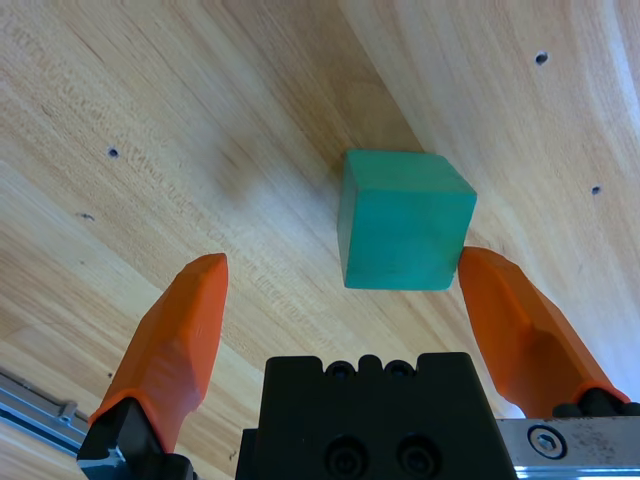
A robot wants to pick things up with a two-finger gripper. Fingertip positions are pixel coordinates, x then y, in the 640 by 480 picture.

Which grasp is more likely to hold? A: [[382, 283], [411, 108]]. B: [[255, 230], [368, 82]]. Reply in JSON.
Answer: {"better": "A", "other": "slips"}

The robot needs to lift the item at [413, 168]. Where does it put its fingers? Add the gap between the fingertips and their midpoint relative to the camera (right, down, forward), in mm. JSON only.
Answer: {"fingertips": [[284, 201], [491, 212]], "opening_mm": 87, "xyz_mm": [29, -15, 163]}

